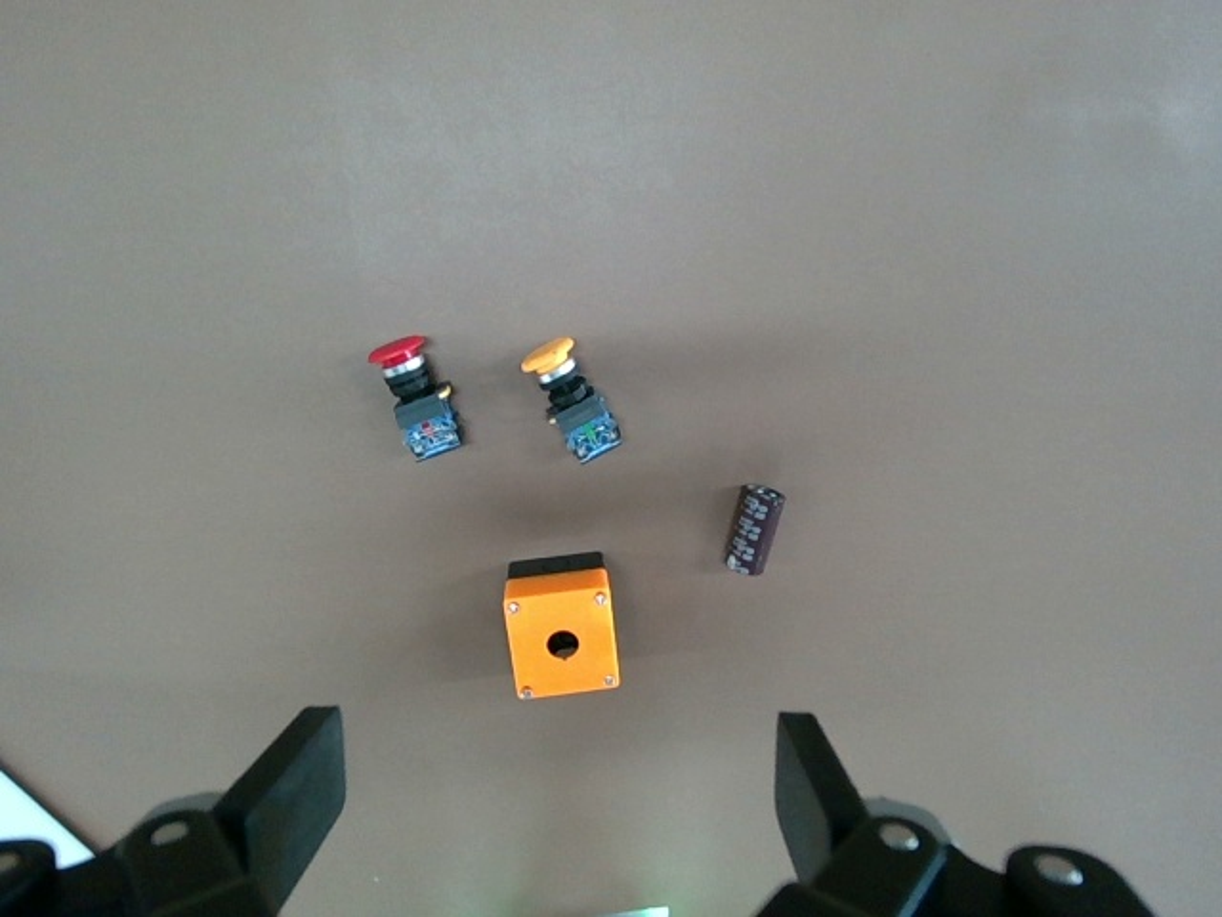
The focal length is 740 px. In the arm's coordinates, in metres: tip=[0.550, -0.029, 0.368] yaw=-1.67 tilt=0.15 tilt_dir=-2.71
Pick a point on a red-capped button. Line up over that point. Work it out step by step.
Red-capped button: pixel (392, 354)
Where the gripper would land: (554, 425)
Gap right in the picture ≈ -0.102 m
Gap up in the picture ≈ 0.050 m
Picture right, in the arm's axes = (cos(yaw), sin(yaw)) = (cos(-1.67), sin(-1.67)) = (-0.099, -0.995)
Picture up, in the arm's axes = (-sin(yaw), cos(yaw)) = (0.995, -0.099)
Move = gap right * picture right + gap up * picture up = -0.102 * (-0.099, -0.995) + 0.050 * (0.995, -0.099) = (0.060, 0.097) m
Goal = tip + move = (0.550, -0.029) + (0.060, 0.097) = (0.610, 0.068) m
Length of the move = sqrt(0.060^2 + 0.097^2) = 0.114 m
Lined up already (within 0.02 m)? 0.114 >= 0.02, so no
